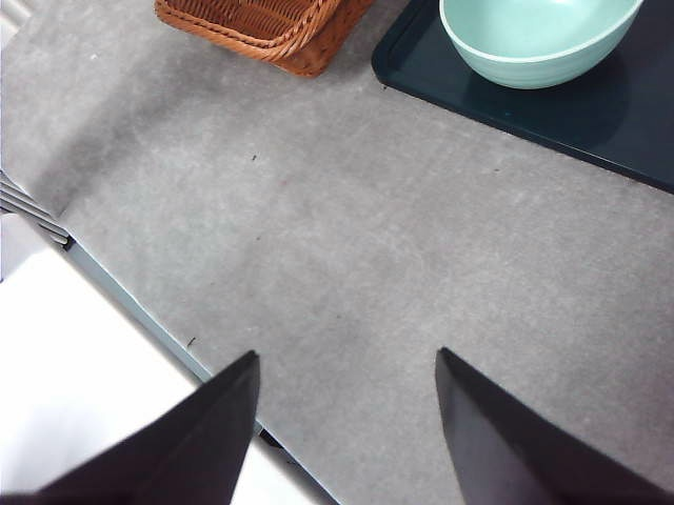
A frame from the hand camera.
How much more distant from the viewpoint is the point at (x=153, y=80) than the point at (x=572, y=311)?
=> About 22.2 centimetres
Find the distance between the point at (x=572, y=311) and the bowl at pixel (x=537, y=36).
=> About 20.0 centimetres
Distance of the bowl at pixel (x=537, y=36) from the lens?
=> About 33.9 centimetres
